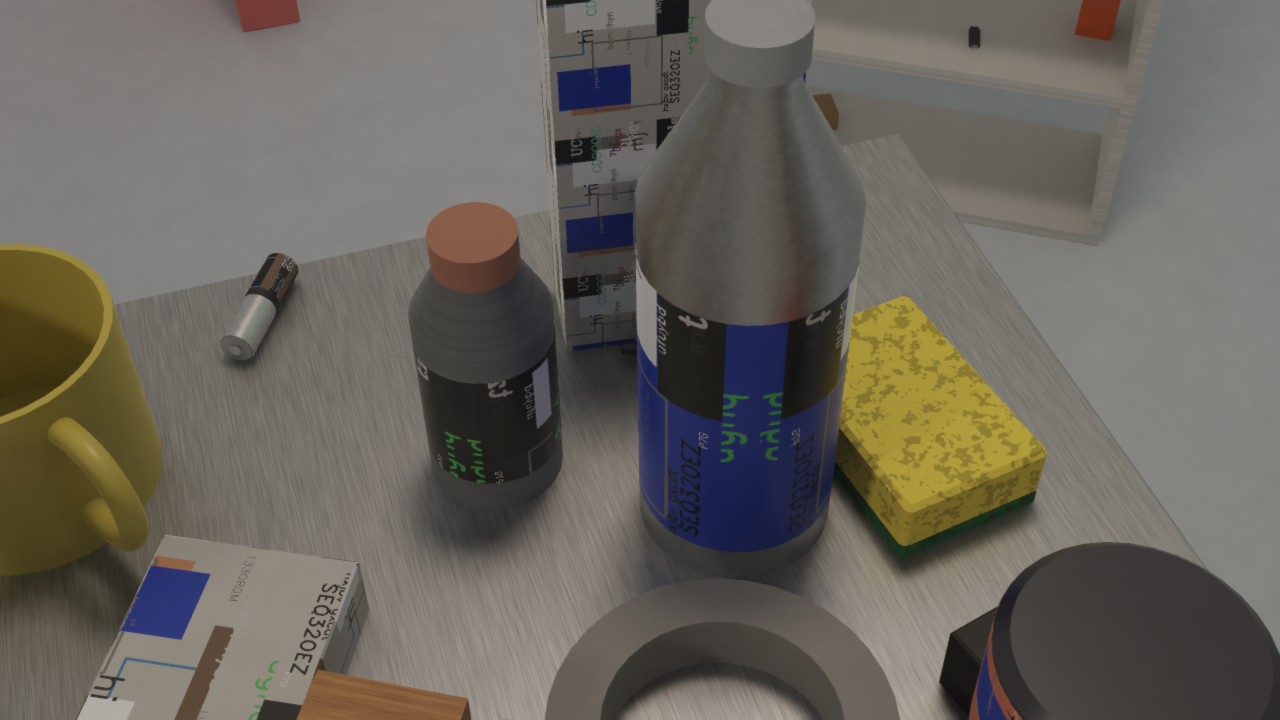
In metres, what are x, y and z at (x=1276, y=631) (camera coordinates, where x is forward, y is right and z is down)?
(1.669, 0.670, 0.286)

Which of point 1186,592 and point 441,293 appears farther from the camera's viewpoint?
point 441,293

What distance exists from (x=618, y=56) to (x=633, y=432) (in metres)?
0.148

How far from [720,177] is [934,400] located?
16.9 cm

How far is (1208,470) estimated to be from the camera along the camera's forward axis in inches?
71.74

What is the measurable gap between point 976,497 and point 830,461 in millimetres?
57

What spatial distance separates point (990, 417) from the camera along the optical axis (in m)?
0.572

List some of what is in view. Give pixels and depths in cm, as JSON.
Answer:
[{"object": "bottle", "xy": [486, 361], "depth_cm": 52.5}, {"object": "battery", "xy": [259, 307], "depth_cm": 63.7}]

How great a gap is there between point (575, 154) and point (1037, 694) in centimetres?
26.0

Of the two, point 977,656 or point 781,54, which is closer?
point 781,54

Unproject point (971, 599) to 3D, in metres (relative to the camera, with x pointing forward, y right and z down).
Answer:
(0.552, 0.115, 0.083)

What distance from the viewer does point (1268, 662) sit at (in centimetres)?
40.4

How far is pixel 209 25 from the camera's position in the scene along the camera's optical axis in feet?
8.068

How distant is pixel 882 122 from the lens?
2.250m

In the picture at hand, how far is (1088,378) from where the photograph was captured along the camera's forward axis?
1924mm

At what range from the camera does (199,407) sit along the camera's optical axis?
617 millimetres

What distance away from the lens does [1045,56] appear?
1.981 meters

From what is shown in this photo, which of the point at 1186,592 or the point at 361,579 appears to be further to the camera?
the point at 361,579
